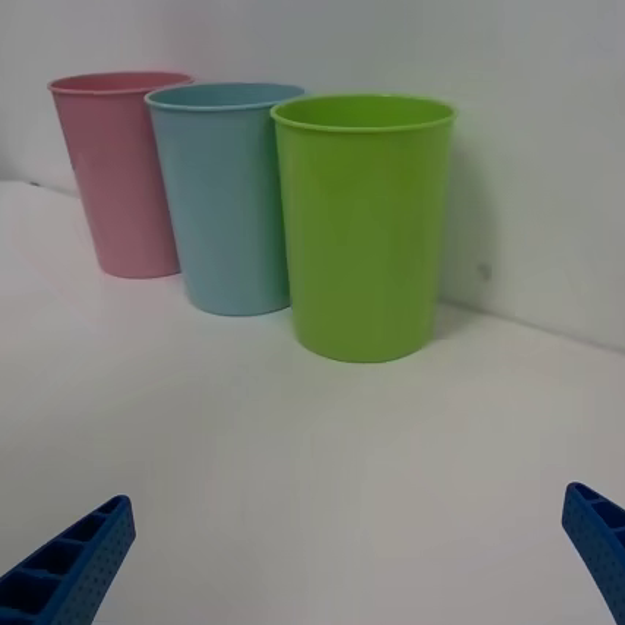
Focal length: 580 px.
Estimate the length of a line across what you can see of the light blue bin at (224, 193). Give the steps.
Physical span: about 26.7 cm
Edges: (225, 82), (225, 315)
Span in pixels = 315 - 82 = 233 px
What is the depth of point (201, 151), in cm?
54.4
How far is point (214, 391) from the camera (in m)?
0.528
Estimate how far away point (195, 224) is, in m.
0.596
